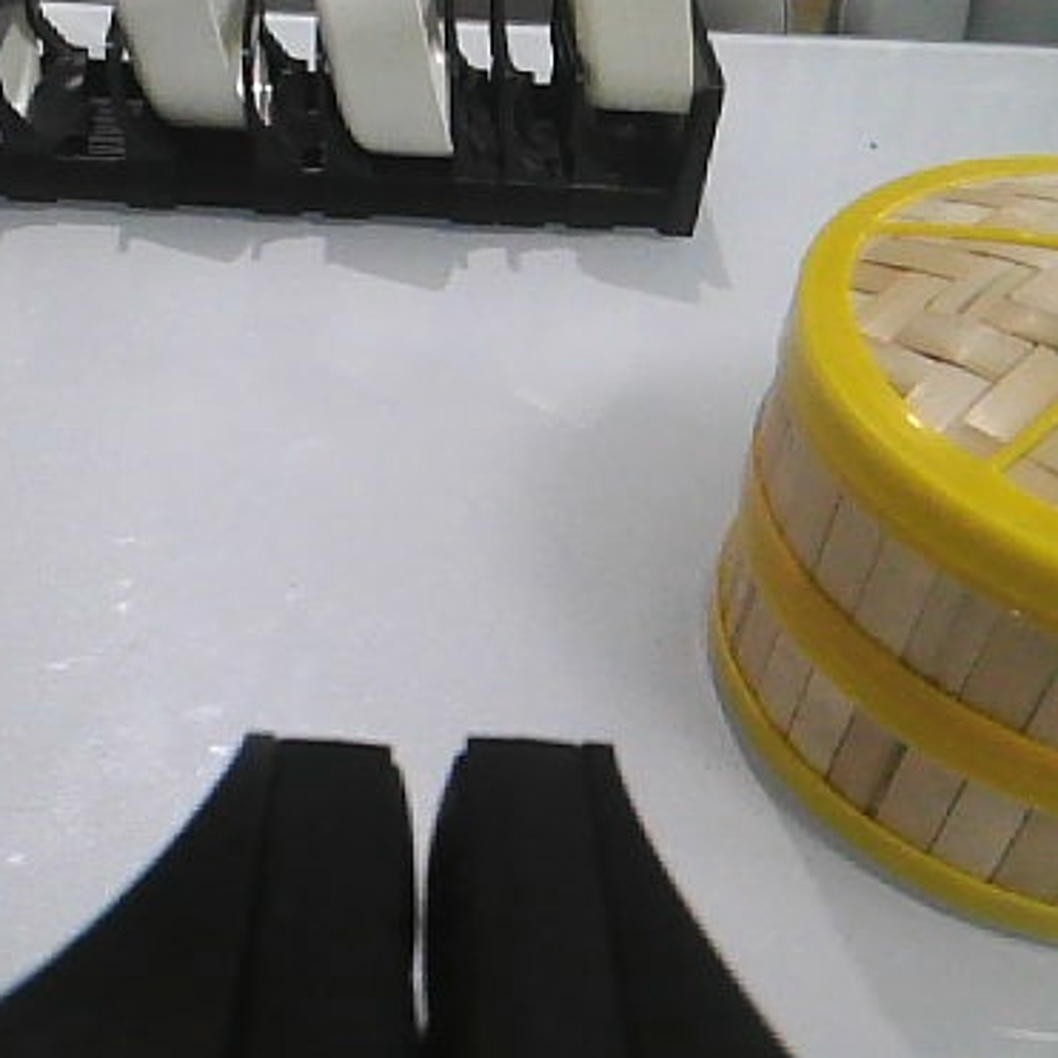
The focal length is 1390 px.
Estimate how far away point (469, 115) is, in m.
0.71
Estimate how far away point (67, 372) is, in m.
0.58
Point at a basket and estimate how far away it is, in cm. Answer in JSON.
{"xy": [1028, 594], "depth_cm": 34.4}
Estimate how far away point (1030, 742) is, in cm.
37.1
